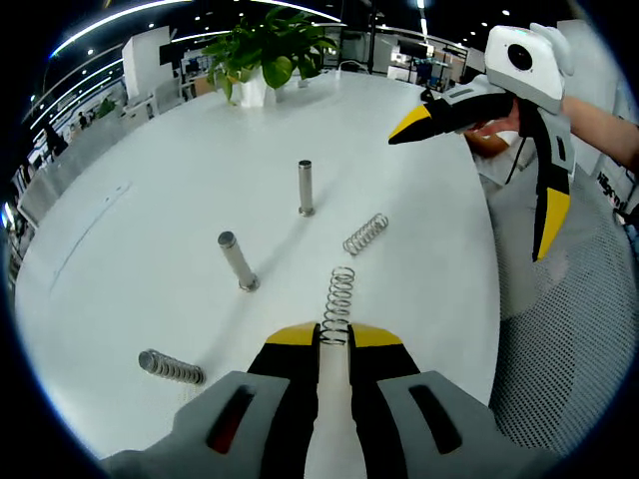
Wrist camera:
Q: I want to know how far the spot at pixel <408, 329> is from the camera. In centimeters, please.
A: 14.3 centimeters.
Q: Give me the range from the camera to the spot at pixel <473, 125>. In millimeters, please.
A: 147 millimeters.
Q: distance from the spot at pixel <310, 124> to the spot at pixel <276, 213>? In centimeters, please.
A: 27.4 centimeters.
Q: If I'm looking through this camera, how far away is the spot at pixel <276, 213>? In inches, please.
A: 8.7 inches.
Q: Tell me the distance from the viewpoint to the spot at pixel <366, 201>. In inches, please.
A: 9.4 inches.
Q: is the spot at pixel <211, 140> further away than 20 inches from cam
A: No.
